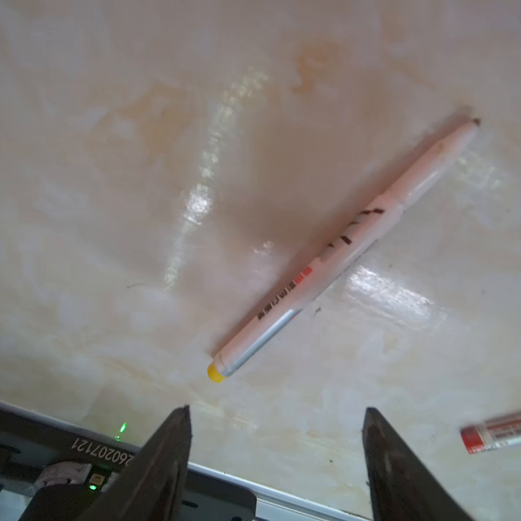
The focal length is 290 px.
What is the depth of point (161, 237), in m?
0.109
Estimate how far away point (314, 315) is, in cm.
12.1
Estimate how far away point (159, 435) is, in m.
0.078
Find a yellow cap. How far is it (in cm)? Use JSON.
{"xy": [214, 373], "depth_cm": 12.9}
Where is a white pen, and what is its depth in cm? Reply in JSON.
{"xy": [382, 214], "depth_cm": 9.2}
